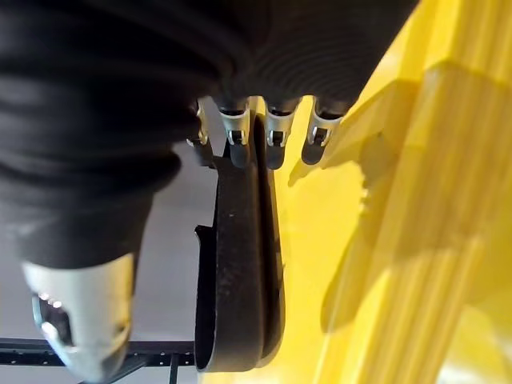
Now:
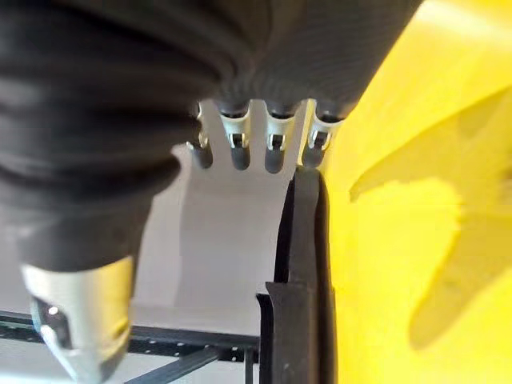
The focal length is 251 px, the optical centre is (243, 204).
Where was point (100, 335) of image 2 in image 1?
on the gripper
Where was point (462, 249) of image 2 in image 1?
[301, 315]
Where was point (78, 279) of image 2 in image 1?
on the gripper
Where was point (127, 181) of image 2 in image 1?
on the gripper
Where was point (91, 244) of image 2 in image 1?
on the gripper
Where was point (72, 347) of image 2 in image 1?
on the gripper
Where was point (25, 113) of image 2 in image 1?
on the gripper
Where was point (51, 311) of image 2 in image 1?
on the gripper
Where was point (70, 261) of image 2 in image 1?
on the gripper
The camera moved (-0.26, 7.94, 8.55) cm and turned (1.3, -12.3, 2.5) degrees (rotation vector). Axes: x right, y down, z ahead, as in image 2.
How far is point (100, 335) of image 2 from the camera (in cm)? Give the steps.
Same point in image 1: it moves with the camera, so can't triangulate
Estimated depth ≈ 7.9 cm
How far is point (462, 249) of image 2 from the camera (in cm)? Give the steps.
Same point in image 1: (301, 315)
Lens distortion: small
Without the rotation = (301, 315) rotated by (-1.3, 12.3, -2.5) degrees = (368, 327)
Shift in x = 368 - 462 = -94 px
Pixels from centre = 368 - 243 = 125 px
Depth = (focal length * move right - pixels from centre * move ahead) / shift = (251 * (-0.26) - 125 * 8.55) / (-94) = (-65.26 - 1068.75) / (-94) = -1134.01 / (-94) = 12.1 cm
